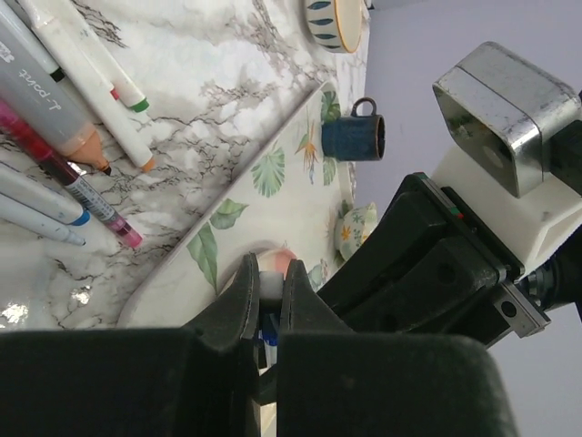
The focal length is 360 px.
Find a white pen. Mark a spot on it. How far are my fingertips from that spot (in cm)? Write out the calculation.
Where the fingertips would meet: at (278, 267), depth ≈ 14.9 cm
White pen: at (47, 27), depth ≈ 16.0 cm
Forward = object depth - fingertip depth = 16.0 - 14.9 = 1.1 cm
Right of the fingertips ≈ -10.5 cm
Down from the fingertips ≈ -10.7 cm
Total distance = sqrt(forward^2 + right^2 + down^2) = sqrt(1.1^2 + (-10.5)^2 + (-10.7)^2) = 15.0 cm
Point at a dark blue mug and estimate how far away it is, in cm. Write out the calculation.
Location: (355, 137)
Edge pixels: (353, 106), (353, 160)
Span in pixels = 160 - 106 = 54 px
True span ≈ 7.8 cm
Depth = focal length * true span / span in pixels = 360 * 7.8 / 54 = 52.0 cm
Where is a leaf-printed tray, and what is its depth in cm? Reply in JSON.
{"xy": [287, 200], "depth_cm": 42.4}
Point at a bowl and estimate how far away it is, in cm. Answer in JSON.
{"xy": [334, 20], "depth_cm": 40.0}
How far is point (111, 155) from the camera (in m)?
0.215
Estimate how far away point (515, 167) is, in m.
0.113
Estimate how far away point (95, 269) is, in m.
0.212
